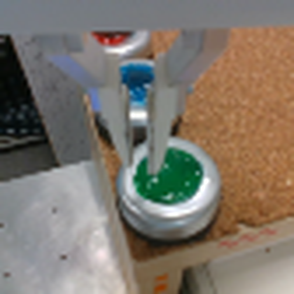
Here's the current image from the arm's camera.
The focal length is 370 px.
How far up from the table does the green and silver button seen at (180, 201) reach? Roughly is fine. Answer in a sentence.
It stands 4 cm high.
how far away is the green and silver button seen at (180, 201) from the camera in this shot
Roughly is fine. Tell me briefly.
Somewhere near 22 cm.
